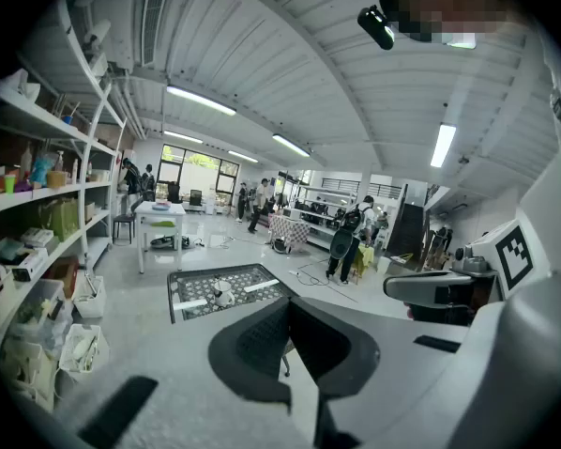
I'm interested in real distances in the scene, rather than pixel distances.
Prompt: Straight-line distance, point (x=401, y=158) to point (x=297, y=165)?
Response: 3.63m

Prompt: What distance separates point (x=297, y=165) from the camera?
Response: 5.33m

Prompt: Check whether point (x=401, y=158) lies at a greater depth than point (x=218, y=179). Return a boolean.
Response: False

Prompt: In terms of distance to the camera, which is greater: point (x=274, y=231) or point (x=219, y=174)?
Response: Point (x=219, y=174)

